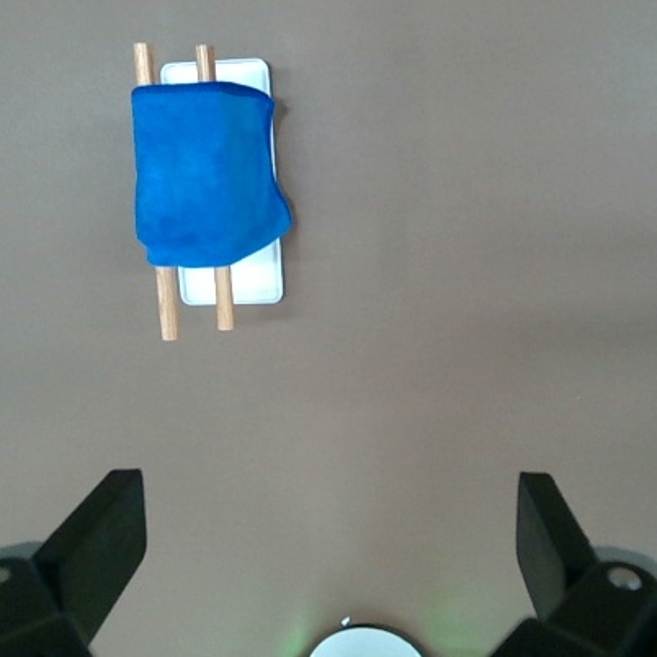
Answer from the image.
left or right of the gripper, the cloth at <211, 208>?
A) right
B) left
B
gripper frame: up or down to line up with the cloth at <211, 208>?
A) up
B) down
A
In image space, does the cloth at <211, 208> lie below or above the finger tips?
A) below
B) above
B
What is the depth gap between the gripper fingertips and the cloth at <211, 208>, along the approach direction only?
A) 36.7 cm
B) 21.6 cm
A
